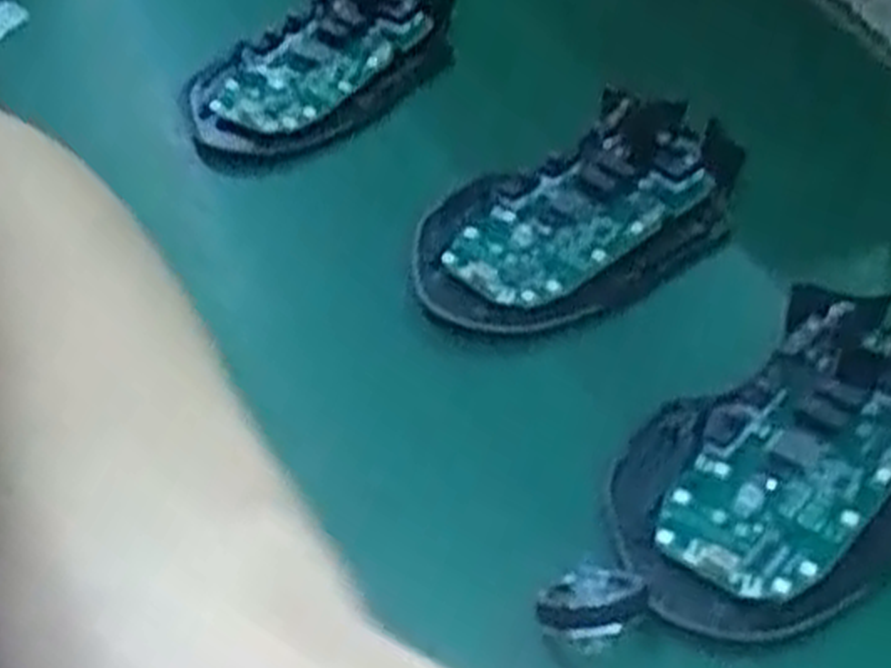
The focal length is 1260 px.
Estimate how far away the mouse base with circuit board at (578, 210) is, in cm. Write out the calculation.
Edge pixels: (428, 315), (717, 119)
Physical span ≈ 10.8 cm
Span in pixels = √((717 - 428)² + (315 - 119)²) = 349 px
Distance = focal length × physical span / span in pixels = 1260 × 10.8 / 349 = 39.0 cm
